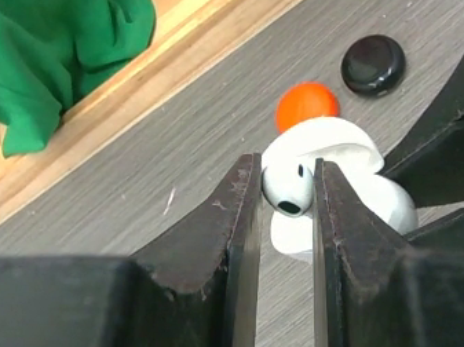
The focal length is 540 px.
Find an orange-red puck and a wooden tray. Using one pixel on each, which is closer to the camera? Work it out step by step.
Orange-red puck: at (307, 99), depth ≈ 40.7 cm
Wooden tray: at (209, 15), depth ≈ 45.5 cm
Depths: 40.7 < 45.5
Closer: orange-red puck
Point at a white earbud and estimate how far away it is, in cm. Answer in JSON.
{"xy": [288, 182], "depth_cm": 14.0}
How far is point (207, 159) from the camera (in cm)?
45.7
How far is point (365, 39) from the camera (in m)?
0.409
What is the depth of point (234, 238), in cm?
9.0
